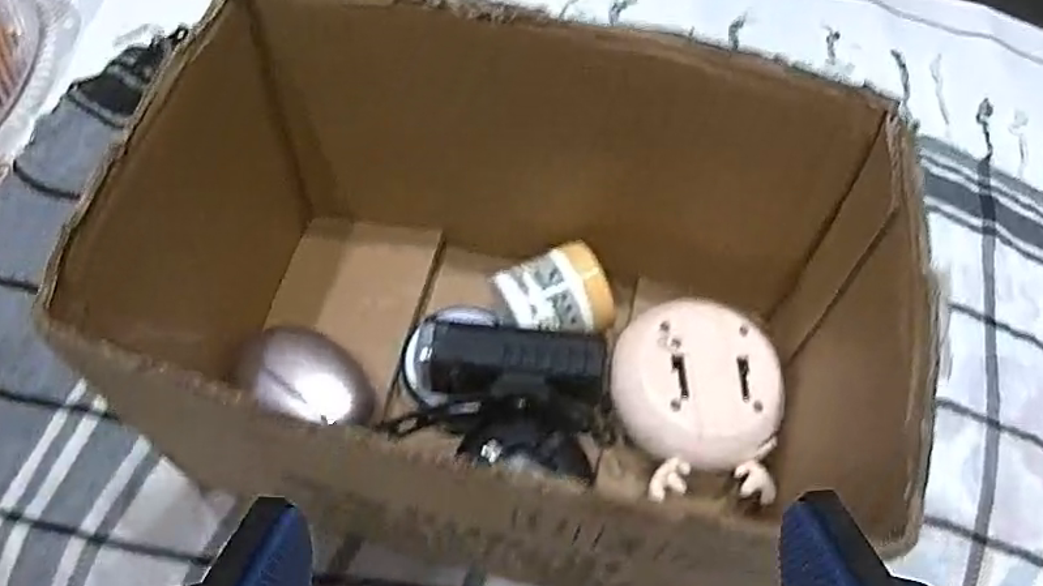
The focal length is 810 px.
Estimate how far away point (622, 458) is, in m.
0.32
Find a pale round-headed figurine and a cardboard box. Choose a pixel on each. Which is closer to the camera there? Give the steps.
Pale round-headed figurine: pixel (693, 366), depth: about 29.7 cm
Cardboard box: pixel (337, 154), depth: about 32.8 cm
Depths: 29.7 < 32.8
Answer: pale round-headed figurine
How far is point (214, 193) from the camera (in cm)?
27.5
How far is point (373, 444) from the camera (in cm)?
17.2
